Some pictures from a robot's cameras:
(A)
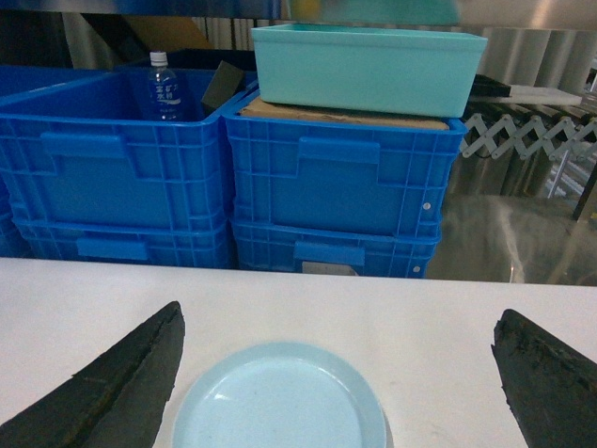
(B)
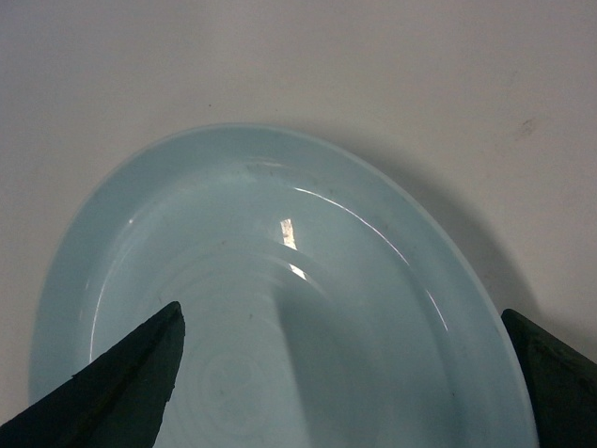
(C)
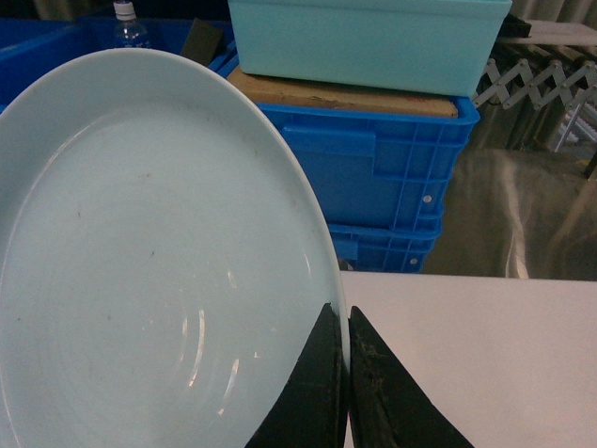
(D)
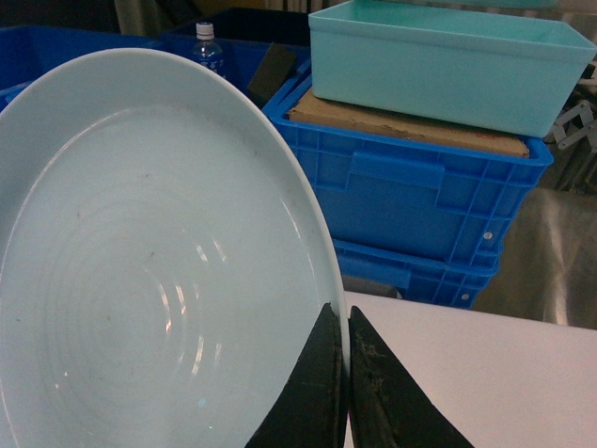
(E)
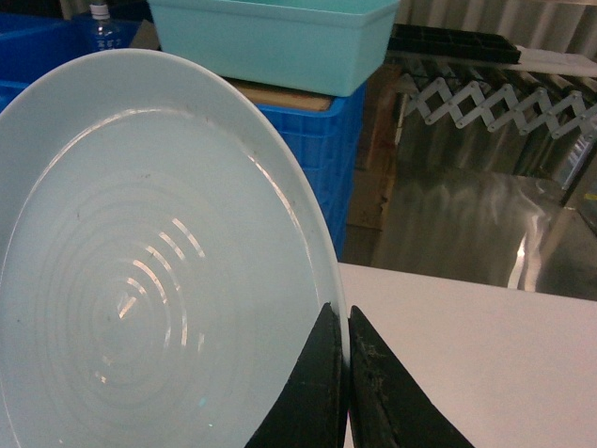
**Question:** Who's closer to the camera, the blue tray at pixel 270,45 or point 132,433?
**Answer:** point 132,433

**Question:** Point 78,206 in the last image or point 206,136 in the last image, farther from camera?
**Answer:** point 78,206 in the last image

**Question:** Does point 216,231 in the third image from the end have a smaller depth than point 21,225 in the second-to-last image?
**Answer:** yes

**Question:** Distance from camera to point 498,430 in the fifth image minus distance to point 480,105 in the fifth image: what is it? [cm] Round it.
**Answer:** -77 cm

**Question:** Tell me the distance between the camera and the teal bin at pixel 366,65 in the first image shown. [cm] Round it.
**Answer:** 52 cm

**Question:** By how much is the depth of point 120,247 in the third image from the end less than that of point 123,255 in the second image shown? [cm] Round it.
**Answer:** 2 cm

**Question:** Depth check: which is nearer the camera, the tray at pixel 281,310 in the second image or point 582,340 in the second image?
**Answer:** point 582,340 in the second image

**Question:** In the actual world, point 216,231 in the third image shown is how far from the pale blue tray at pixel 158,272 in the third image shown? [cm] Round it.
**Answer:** 3 cm

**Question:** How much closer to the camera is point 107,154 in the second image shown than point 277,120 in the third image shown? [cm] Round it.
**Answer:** 26 cm

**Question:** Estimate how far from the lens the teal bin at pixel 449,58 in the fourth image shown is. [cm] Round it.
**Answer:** 43 cm

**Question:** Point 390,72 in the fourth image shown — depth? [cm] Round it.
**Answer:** 46 cm

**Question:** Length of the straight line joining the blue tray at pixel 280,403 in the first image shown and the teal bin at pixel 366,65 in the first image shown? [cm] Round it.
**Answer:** 43 cm

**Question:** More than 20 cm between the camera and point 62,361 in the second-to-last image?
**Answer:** no

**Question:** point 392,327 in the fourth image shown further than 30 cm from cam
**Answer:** yes

